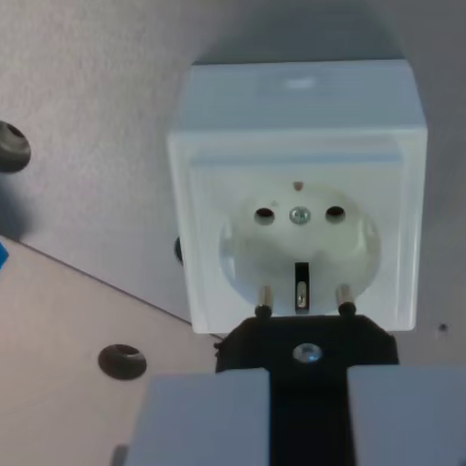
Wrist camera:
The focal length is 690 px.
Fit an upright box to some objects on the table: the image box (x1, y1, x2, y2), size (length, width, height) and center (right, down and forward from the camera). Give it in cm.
white power socket: [168, 60, 427, 333]; [5.9, 5.9, 4.8]; [1.9, -1.2, 18.7] cm

